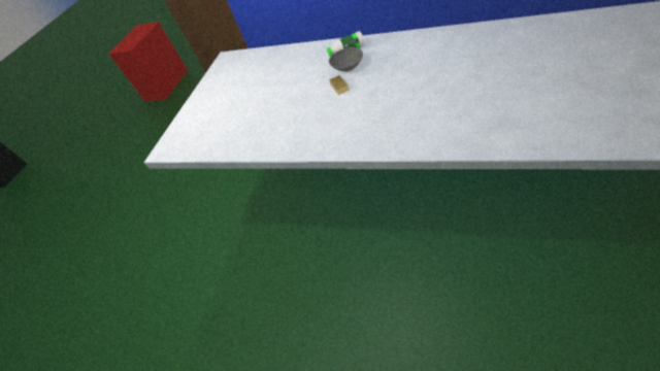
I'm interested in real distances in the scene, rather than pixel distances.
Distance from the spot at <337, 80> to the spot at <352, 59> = 11.9 centimetres
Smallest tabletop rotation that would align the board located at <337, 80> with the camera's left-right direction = 69 degrees
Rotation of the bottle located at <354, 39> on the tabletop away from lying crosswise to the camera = 18 degrees
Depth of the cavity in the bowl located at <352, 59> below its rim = 3.5 centimetres
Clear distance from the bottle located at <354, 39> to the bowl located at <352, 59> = 1.1 centimetres
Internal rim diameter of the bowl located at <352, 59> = 10.4 centimetres
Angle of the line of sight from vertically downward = 43 degrees
